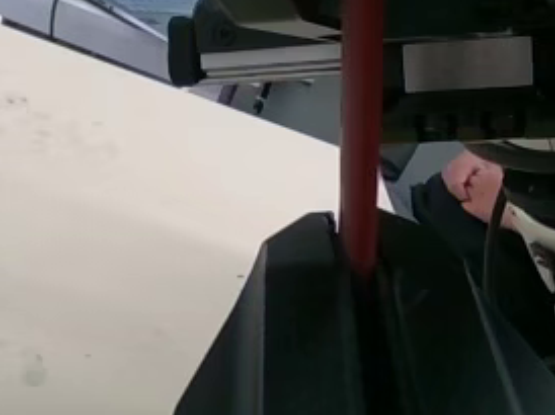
(1) How far back from the lens is pixel (11, 1), in centimetres? Digits only.
Solution: 89.4
(2) What's the camera depth reading for pixel (205, 118), in centimetres? Digits only.
Solution: 63.4
(3) Tell me the distance between the camera and pixel (118, 181). Use centimetres. Digits only.
Solution: 47.6
(4) Determine whether pixel (5, 413) is located at a distance greater than 43 centimeters from the camera.
Solution: Nope.
(5) Report the depth value at pixel (9, 104). Use centimetres. Digits only.
Solution: 51.1
